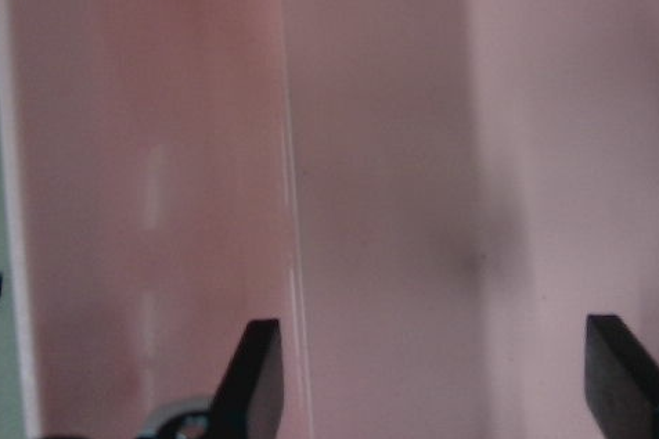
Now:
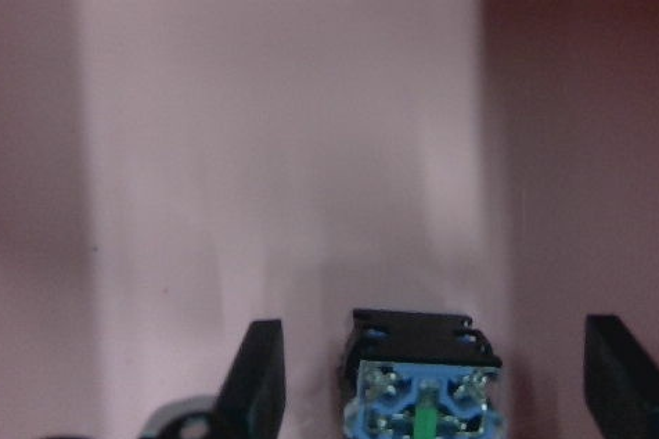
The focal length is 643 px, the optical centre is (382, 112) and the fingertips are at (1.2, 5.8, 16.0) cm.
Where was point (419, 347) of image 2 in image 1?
out of view
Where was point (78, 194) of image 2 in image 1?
[469, 209]
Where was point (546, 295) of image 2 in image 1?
out of view
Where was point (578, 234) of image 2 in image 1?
out of view
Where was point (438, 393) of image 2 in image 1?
out of view
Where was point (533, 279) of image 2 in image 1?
out of view
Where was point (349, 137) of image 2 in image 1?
out of view
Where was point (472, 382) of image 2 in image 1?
out of view
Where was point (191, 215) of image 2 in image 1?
[567, 232]
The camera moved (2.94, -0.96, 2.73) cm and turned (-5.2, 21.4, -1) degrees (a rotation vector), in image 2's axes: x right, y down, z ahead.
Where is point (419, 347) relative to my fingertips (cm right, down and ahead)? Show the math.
In image 1: out of view, so can't triangulate
Depth by eye ≈ 14.9 cm
Right of the camera = (x - centre x) × depth / focal length = (419 - 382) × 14.9 / 643 = 0.9 cm
Down from the camera = (y - centre y) × depth / focal length = (347 - 112) × 14.9 / 643 = 5.4 cm
From the fingertips = (right, down, depth) - fingertips = (0.9, 5.4, 14.9) - (1.2, 5.8, 16.0) = (-0.3, -0.4, -1.1) cm
Is that point where the fingertips would close? yes
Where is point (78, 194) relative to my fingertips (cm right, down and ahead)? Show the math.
In image 1: (469, 209)
Lens distortion: small
Without the rotation = (469, 209) rotated by (5.2, -21.4, 1) degrees = (224, 150)
Shift in x = 224 - 78 = 146 px
Pixels from centre = 224 - 382 = -158 px
Depth = (focal length × move right - pixels from centre × move ahead) / shift = (643 × 2.94 - (-158) × 2.73) / 146 = (1890.42 - (-431.34)) / 146 = 2321.76 / 146 = 15.9 cm
Right of the camera = (x - centre x) × depth / focal length = (78 - 382) × 15.9 / 643 = -7.5 cm
Down from the camera = (y - centre y) × depth / focal length = (194 - 112) × 15.9 / 643 = 2.0 cm
From the fingertips = (right, down, depth) - fingertips = (-7.5, 2.0, 15.9) - (1.2, 5.8, 16.0) = (-8.7, -3.8, -0.1) cm
Is that point where the fingertips would close? no
